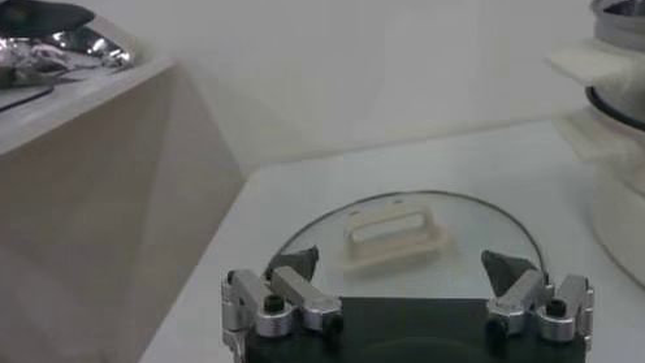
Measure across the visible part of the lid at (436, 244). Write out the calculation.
Physical span ≈ 27.5 cm
Edge pixels: (285, 244), (535, 244)
Apparent span = 535 - 285 = 250 px
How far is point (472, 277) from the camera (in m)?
0.401
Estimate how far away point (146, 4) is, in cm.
60.7
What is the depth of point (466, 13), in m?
0.612
